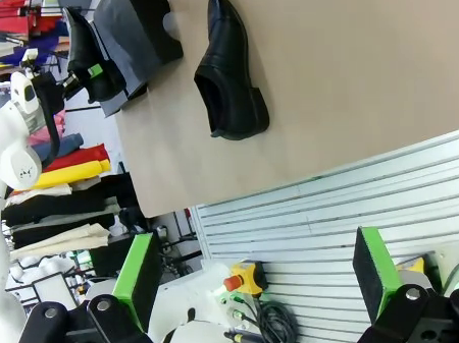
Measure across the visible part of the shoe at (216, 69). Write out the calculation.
Real size: about 9.2 cm
Edges: (195, 75), (247, 61)
Apparent size = sqrt((247 - 195)^2 + (75 - 61)^2) = 54 px
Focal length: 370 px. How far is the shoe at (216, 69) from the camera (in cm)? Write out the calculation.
Distance = focal length * real size / apparent size = 370 * 9.2 / 54 = 63.0 cm
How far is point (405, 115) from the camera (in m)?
0.440
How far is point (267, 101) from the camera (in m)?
0.630
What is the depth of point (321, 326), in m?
0.815
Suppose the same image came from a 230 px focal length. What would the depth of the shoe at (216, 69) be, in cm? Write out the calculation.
Distance = focal length * real size / apparent size = 230 * 9.2 / 54 = 39.2 cm
